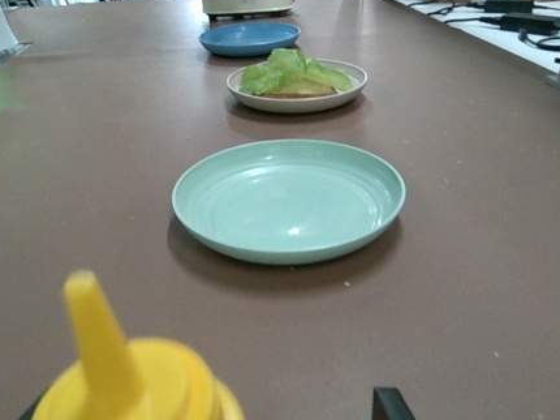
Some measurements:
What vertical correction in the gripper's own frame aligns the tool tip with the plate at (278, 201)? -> 37 millimeters up
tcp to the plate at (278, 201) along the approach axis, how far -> around 296 millimeters
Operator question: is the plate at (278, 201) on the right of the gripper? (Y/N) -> Y
